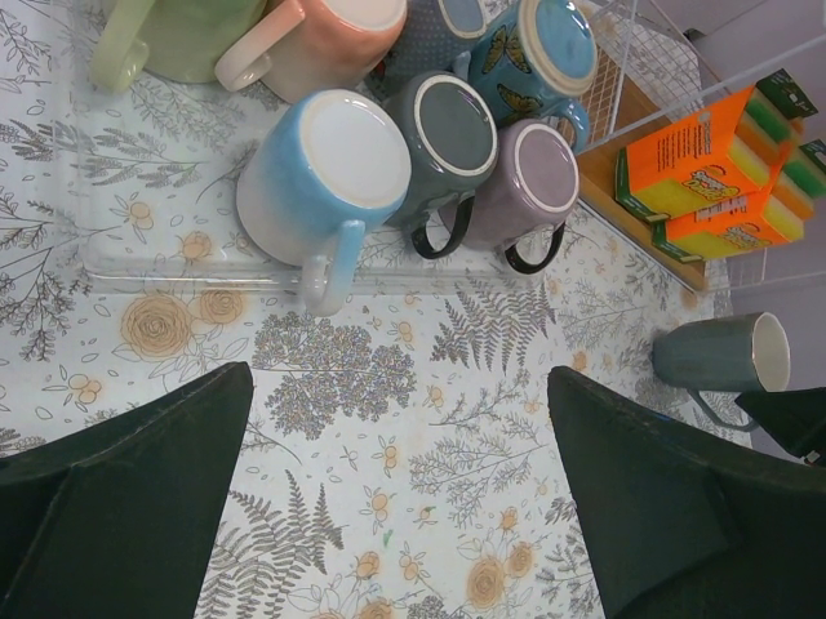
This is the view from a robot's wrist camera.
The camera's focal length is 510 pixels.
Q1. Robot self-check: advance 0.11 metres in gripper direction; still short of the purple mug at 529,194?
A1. yep

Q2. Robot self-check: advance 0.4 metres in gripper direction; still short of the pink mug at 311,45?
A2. nope

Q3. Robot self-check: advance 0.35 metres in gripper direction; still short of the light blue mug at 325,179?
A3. nope

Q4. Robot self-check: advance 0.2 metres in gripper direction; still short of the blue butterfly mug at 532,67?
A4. yep

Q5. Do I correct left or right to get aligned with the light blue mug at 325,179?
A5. left

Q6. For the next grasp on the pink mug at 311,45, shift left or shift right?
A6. left

